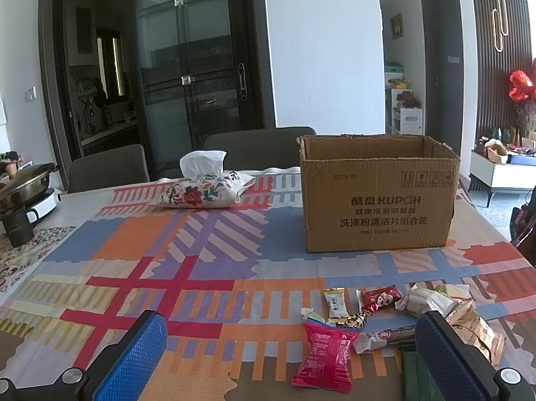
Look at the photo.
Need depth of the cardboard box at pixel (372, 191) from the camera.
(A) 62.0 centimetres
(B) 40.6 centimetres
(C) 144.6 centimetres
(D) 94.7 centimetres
B

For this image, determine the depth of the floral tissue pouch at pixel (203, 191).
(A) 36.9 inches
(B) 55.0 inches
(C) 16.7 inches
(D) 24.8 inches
D

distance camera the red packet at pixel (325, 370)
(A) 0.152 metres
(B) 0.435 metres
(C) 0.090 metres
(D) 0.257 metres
D

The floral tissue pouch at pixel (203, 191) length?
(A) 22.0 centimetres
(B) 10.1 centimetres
A

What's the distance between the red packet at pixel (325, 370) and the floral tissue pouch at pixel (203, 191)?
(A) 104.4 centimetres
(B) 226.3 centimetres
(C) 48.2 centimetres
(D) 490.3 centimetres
C

